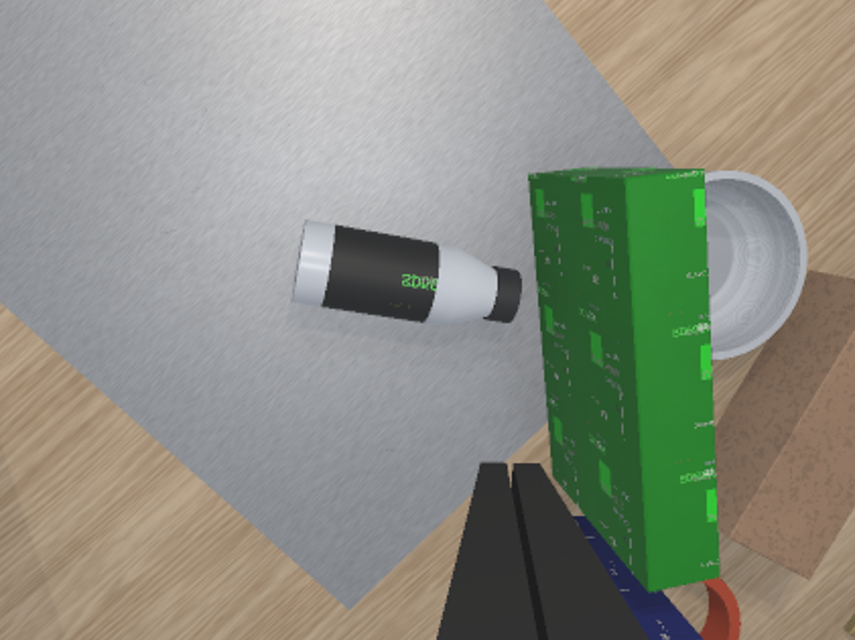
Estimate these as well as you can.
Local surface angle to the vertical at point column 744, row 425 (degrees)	0
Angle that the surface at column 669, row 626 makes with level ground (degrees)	90
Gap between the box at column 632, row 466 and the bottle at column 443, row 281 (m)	0.017
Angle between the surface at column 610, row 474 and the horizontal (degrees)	90
